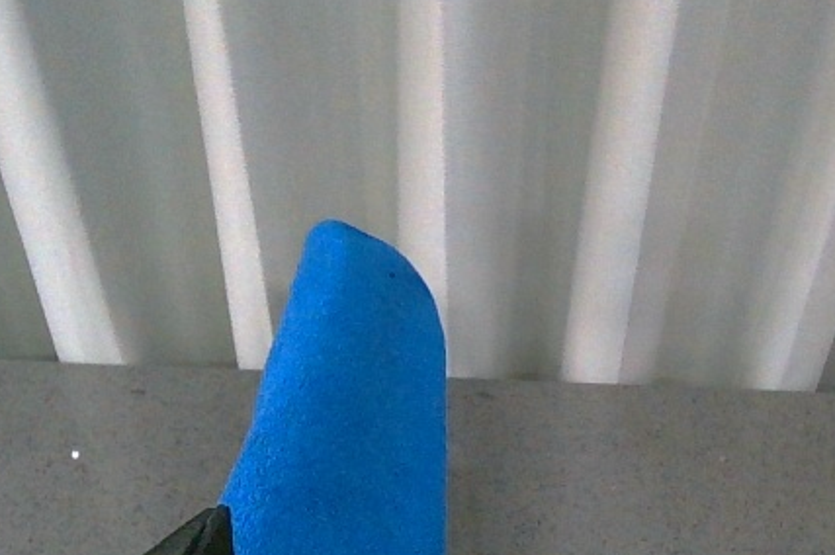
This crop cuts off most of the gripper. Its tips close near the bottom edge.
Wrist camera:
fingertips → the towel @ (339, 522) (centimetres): 21.6
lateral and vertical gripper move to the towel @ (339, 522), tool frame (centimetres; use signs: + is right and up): -6.2, -13.3
